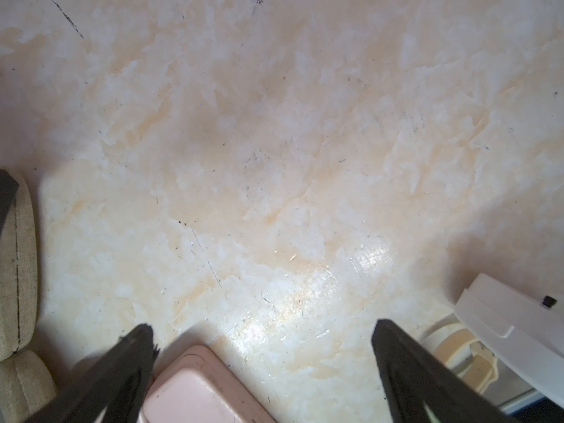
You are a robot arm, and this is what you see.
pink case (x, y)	x=199, y=391
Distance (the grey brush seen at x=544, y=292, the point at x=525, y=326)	No grey brush in this image.
